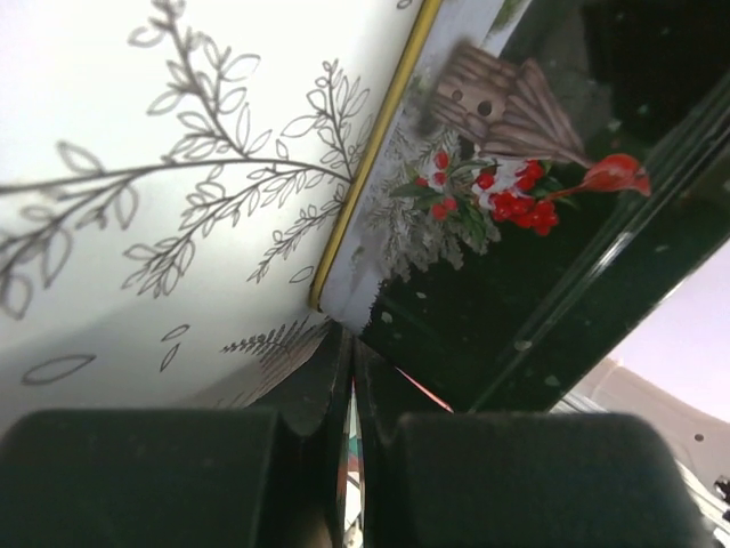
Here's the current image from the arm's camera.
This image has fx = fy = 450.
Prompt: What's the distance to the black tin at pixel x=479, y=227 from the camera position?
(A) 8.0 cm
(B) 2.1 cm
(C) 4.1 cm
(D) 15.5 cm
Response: A

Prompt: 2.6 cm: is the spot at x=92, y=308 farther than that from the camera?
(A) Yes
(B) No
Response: A

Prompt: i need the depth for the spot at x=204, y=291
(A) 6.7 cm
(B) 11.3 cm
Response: A

